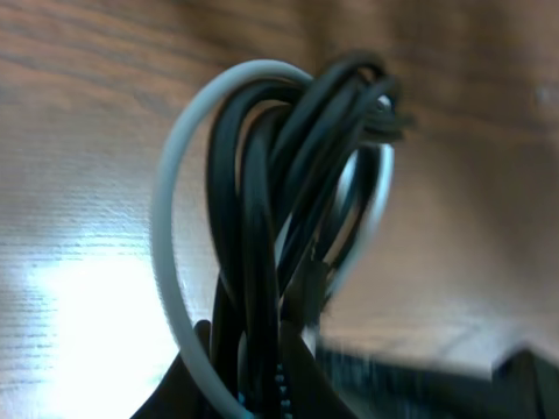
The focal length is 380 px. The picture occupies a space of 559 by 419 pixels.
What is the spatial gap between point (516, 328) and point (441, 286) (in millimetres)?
128

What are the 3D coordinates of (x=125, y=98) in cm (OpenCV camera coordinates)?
(-8.8, -6.3, 20.8)

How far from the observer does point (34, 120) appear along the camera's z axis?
0.19 metres

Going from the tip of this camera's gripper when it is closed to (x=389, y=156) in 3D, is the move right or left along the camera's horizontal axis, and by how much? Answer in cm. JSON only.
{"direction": "right", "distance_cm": 8.9}

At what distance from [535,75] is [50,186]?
36.3 centimetres

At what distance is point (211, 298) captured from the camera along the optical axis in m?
0.27

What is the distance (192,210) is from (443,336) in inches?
10.81

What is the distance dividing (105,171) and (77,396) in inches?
6.34

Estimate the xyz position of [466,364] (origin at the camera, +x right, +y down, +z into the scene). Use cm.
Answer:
(18.8, 15.8, 39.7)

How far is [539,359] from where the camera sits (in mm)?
142

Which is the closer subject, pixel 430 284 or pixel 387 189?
pixel 387 189

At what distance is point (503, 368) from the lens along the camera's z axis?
141 millimetres

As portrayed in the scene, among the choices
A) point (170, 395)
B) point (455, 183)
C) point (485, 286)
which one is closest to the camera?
point (170, 395)

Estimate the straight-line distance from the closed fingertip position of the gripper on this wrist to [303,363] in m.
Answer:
0.03

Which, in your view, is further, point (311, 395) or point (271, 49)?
point (271, 49)

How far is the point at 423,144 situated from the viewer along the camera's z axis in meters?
0.29

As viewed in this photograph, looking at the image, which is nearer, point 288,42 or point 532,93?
point 288,42

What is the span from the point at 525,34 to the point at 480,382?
0.932 ft

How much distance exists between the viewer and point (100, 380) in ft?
0.83

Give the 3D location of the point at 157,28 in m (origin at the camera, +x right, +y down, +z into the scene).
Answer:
(-0.068, -0.101, 0.204)

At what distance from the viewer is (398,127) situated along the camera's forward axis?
0.925 feet

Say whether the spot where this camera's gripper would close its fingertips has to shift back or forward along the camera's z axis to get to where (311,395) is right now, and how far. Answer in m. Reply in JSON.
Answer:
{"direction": "back", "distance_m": 0.033}

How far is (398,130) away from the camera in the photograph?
0.28m

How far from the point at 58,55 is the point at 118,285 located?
0.14 metres

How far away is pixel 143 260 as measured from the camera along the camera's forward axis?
0.788 ft

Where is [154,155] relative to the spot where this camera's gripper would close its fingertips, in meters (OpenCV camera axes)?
(-0.067, -0.067, 0.129)

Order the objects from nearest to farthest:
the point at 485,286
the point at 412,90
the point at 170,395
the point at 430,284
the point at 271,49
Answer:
the point at 170,395
the point at 271,49
the point at 412,90
the point at 430,284
the point at 485,286
